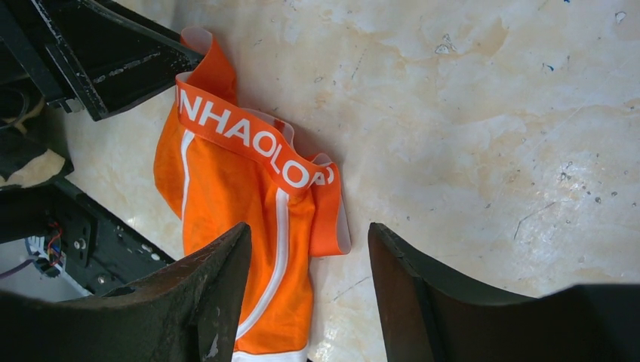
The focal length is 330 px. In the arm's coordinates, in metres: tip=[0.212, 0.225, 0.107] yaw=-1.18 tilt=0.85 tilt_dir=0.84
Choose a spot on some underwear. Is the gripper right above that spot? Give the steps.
Underwear: at (234, 175)
Going straight down, the gripper lands at: (372, 197)
Gap right in the image ≈ -0.086 m
Gap up in the image ≈ 0.016 m
Image right, in the arm's axes = (cos(yaw), sin(yaw)) = (cos(-1.18), sin(-1.18)) = (0.381, -0.925)
Image up, in the arm's axes = (-sin(yaw), cos(yaw)) = (0.925, 0.381)
Move = gap right * image right + gap up * image up = -0.086 * (0.381, -0.925) + 0.016 * (0.925, 0.381) = (-0.018, 0.086) m
Goal = tip + move = (0.212, 0.225) + (-0.018, 0.086) = (0.194, 0.311) m
Length of the move = sqrt((-0.018)^2 + 0.086^2) = 0.088 m
Lined up (within 0.02 m)? 0.088 >= 0.02, so no
